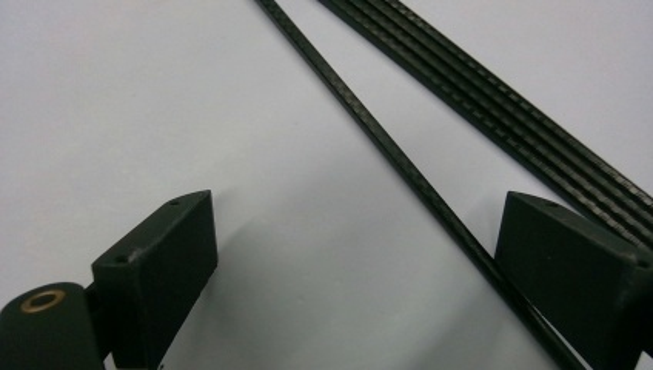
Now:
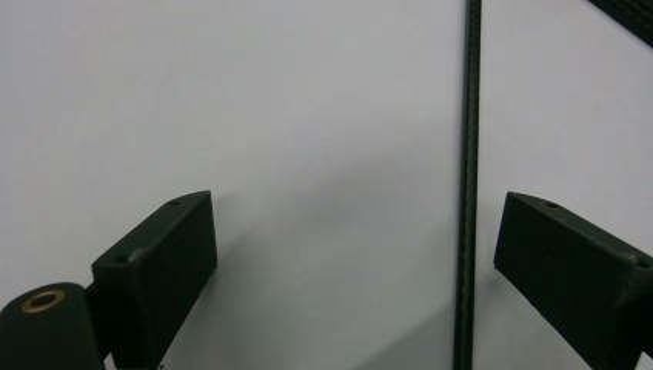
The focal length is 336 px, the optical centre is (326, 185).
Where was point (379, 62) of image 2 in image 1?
[73, 114]
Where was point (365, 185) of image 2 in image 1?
[28, 265]
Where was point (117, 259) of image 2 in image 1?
on the gripper
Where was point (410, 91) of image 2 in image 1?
[100, 144]
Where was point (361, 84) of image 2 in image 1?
[47, 143]
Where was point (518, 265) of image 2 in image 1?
on the gripper
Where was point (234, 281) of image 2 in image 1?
moved
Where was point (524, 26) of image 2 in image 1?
[242, 47]
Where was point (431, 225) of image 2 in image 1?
hidden
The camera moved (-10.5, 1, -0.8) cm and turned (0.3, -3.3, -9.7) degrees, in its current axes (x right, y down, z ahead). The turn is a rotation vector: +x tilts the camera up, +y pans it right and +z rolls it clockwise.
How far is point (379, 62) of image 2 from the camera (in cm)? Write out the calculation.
Same point in image 1: (73, 114)
Lens distortion: small
With the camera's turn undone = (73, 114) rotated by (-0.3, 3.3, 9.7) degrees = (117, 80)
Shift in x = 117 - 379 = -262 px
Pixels from centre = 117 - 326 = -209 px
Depth = (focal length * move right - pixels from centre * move ahead) / shift = (336 * (-10.5) - (-209) * (-0.8)) / (-262) = (-3528 - 167.2) / (-262) = -3695.2 / (-262) = 14.1 cm
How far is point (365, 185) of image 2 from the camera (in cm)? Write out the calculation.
Same point in image 1: (28, 265)
Lens distortion: small
With the camera's turn undone = (28, 265) rotated by (-0.3, 3.3, 9.7) degrees = (52, 216)
Shift in x = 52 - 365 = -313 px
Pixels from centre = 52 - 326 = -274 px
Depth = (focal length * move right - pixels from centre * move ahead) / shift = (336 * (-10.5) - (-274) * (-0.8)) / (-313) = (-3528 - 219.2) / (-313) = -3747.2 / (-313) = 12.0 cm
